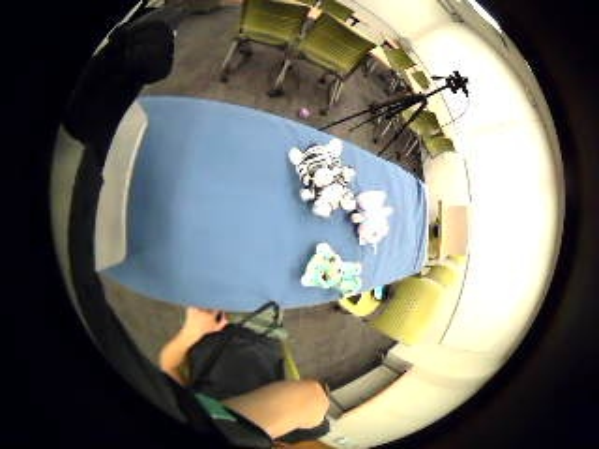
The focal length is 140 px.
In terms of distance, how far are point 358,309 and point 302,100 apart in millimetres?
1901

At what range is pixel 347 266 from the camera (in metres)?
0.32

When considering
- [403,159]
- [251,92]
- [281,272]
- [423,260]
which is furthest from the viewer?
[403,159]

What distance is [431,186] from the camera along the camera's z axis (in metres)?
1.98

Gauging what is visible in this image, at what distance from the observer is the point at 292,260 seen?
0.30 m

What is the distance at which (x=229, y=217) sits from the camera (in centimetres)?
24.8

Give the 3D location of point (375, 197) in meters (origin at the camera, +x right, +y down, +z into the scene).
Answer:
(0.187, -0.049, 0.346)

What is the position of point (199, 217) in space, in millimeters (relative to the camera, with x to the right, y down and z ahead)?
(-191, 3, 220)

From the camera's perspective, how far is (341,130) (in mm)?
1319

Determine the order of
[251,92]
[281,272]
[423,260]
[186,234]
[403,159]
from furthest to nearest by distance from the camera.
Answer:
[403,159], [251,92], [423,260], [281,272], [186,234]

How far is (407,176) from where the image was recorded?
0.54 meters

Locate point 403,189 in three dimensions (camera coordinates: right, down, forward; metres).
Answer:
(0.423, -0.112, 0.519)

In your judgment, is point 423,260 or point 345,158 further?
point 423,260

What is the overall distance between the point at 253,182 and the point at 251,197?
0.101ft

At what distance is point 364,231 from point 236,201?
317mm

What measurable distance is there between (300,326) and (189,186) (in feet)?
5.17

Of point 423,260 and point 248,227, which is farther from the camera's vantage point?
point 423,260

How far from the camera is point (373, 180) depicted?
43.5 centimetres

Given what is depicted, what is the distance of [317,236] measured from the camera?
1.098ft

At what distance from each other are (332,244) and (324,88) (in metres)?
1.81

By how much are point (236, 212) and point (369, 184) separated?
393mm

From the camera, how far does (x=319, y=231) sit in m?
0.34

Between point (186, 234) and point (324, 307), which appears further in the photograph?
point (324, 307)
